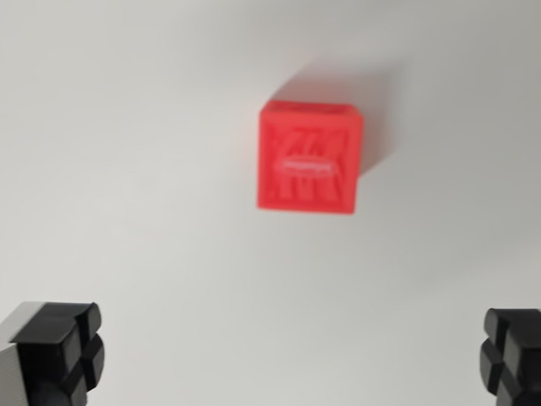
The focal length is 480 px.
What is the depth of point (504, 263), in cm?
32.4
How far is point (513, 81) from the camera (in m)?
0.288
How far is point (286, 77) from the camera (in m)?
0.288
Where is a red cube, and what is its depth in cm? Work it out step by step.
Pixel: (308, 140)
Edges: (259, 154), (358, 159)
Size in the image = sqrt((358 - 259)^2 + (159 - 154)^2) = 99 px
Physical size: about 5.3 cm
Depth = focal length * physical size / size in the image = 480 * 5.3 / 99 = 25.7 cm
